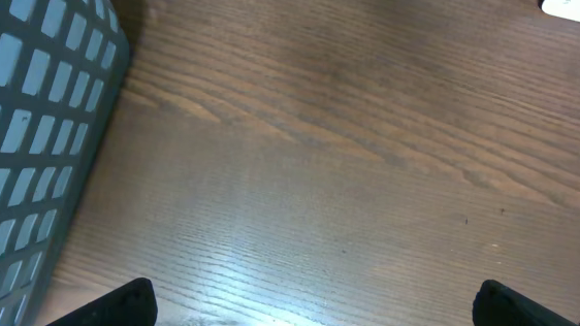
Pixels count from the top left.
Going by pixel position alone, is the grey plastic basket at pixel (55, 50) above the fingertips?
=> yes
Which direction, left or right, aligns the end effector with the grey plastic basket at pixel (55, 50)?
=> left
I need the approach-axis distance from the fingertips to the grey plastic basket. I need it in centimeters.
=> about 15 cm
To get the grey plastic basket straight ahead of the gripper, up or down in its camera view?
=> up
